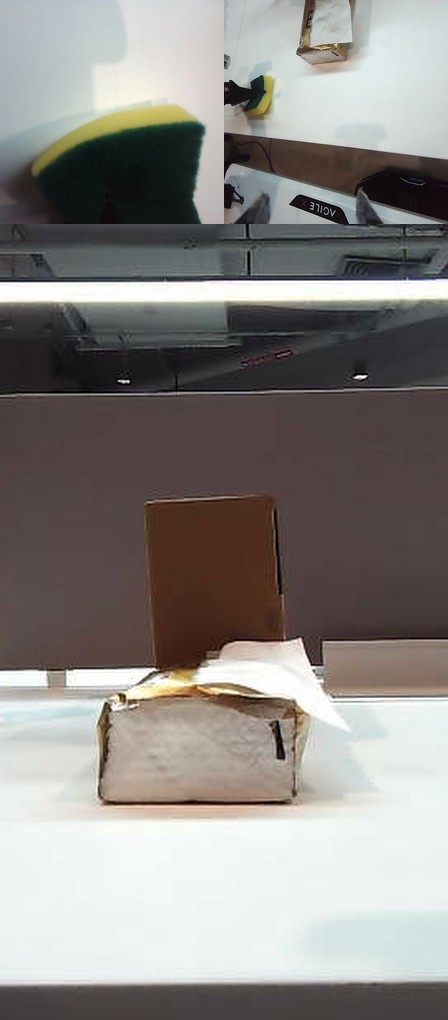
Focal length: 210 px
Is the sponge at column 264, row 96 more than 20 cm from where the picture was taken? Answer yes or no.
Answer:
Yes
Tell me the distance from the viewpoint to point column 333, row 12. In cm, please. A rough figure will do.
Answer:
40
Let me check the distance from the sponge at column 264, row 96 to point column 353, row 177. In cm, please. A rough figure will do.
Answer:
83
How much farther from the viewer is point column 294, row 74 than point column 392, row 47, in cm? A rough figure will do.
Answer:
14
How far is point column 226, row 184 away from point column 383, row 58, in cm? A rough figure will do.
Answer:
50
